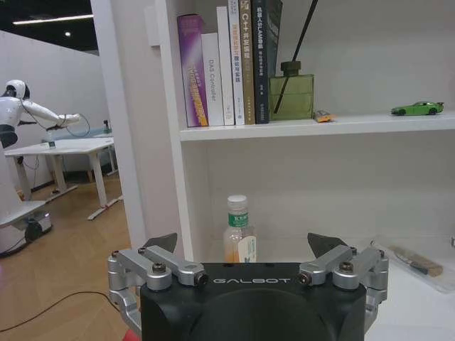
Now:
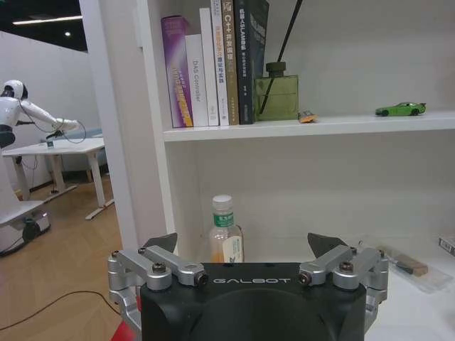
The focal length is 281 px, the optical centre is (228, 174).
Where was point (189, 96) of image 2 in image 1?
[204, 96]
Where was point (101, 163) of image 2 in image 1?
[103, 163]
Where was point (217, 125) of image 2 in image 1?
[233, 124]
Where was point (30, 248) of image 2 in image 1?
[32, 248]
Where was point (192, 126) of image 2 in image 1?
[207, 125]
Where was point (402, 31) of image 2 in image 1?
[416, 30]
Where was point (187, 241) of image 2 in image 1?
[199, 241]
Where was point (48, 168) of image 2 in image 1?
[49, 168]
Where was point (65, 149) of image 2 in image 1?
[67, 149]
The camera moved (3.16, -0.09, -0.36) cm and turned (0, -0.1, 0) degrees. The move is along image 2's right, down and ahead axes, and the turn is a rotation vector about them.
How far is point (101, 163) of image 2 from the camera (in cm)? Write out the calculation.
Match in image 1: (103, 163)
Lens distortion: small
Without the rotation = (103, 163) rotated by (0, 0.1, 0) degrees = (104, 163)
Disparity in x = 104 − 101 = 3 px, too small to triangulate
Depth ≈ 429.1 cm
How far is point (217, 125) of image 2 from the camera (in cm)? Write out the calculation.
Match in image 1: (233, 124)
Lens distortion: small
Without the rotation = (233, 124) rotated by (0, 0.1, 0) degrees = (233, 124)
Disparity in x = 233 − 217 = 16 px
Pixels from centre = 233 − 228 = 5 px
Depth = (focal length × move right − pixels from centre × move ahead) / disparity = (281 × 3.16 − 5 × (-0.36)) / 16 = (887.96 − (-1.8)) / 16 = 889.76 / 16 = 55.6 cm
